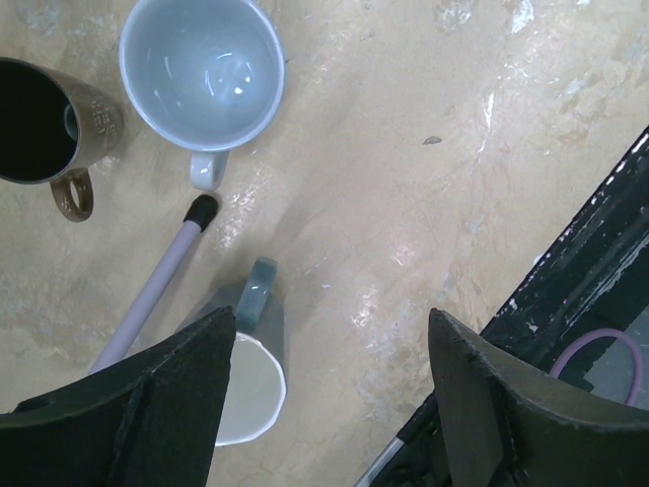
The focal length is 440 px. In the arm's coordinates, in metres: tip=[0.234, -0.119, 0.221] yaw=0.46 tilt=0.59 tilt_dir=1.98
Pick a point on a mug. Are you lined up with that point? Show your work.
Mug: pixel (39, 124)
Where the gripper would land: (331, 211)
Offset right in the picture ~ -0.195 m
Offset up in the picture ~ 0.065 m
Picture right, in the arm's axes = (cos(yaw), sin(yaw)) = (cos(0.46), sin(0.46)) = (0.896, 0.444)
Picture up, in the arm's axes = (-sin(yaw), cos(yaw)) = (-0.444, 0.896)
Move = offset right * picture right + offset up * picture up = -0.195 * (0.896, 0.444) + 0.065 * (-0.444, 0.896) = (-0.204, -0.028) m
New position = tip + move = (0.234, -0.119) + (-0.204, -0.028) = (0.030, -0.147) m
Distance to move = sqrt((-0.204)**2 + (-0.028)**2) = 0.206 m
Lined up (within 0.02 m)? 0.206 >= 0.02, so no
